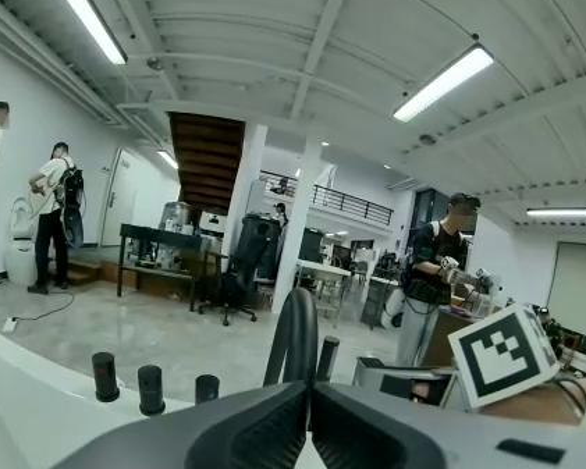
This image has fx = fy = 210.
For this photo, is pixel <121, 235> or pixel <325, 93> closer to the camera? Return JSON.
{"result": "pixel <121, 235>"}
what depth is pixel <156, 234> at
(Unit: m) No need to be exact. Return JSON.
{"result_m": 2.3}
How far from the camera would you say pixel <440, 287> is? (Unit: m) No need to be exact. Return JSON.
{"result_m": 1.4}
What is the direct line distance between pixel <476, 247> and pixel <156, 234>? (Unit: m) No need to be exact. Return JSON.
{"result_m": 7.4}
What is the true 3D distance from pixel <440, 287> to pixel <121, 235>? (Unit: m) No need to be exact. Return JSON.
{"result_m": 3.3}
